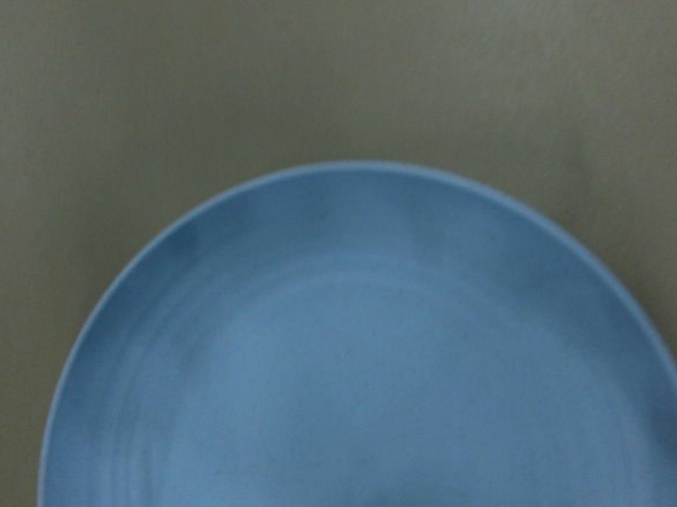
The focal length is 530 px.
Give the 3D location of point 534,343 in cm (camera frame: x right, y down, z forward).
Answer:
(7.0, 3.2, 19.1)

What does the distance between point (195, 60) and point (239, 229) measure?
9.0 cm

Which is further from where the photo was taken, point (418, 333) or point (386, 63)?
point (386, 63)

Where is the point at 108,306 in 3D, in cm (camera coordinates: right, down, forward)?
(-8.7, 2.0, 20.0)

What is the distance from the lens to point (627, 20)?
0.677ft

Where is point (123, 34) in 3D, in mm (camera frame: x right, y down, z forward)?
(-101, -103, 250)

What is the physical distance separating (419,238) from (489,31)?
91mm

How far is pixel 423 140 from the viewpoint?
0.704 ft

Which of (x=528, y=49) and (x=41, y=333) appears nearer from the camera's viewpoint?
(x=528, y=49)

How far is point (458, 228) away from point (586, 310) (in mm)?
50

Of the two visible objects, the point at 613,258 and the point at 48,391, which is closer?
the point at 613,258

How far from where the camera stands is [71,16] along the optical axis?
0.844ft

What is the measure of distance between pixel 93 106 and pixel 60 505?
0.562ft

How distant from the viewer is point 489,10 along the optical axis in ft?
0.71

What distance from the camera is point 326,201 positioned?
198 millimetres

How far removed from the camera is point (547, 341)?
18.9 cm

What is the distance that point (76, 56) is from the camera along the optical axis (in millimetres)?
253

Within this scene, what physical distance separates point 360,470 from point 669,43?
0.20 m

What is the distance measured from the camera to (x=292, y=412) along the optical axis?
8.15 inches

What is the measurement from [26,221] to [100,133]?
0.05 metres

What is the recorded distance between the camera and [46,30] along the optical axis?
25.9cm
